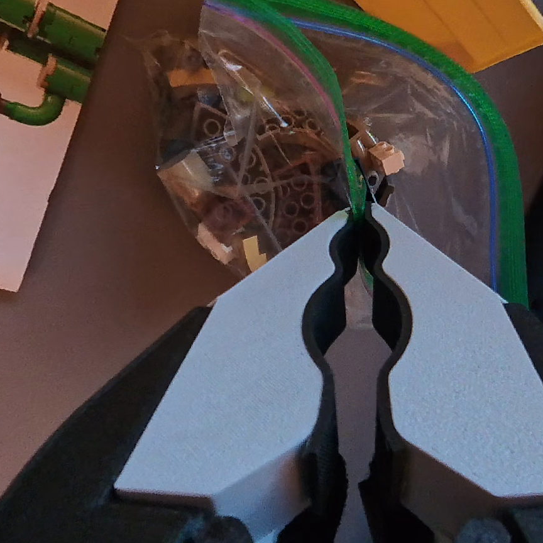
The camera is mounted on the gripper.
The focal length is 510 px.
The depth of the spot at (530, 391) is 7.2 cm.
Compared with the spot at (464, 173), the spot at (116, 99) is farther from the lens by 6.8 cm.
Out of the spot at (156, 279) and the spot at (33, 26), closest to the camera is the spot at (33, 26).
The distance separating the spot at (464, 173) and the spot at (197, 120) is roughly 9.6 cm.
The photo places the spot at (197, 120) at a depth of 18.7 cm.
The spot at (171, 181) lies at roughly 19.4 cm from the camera.
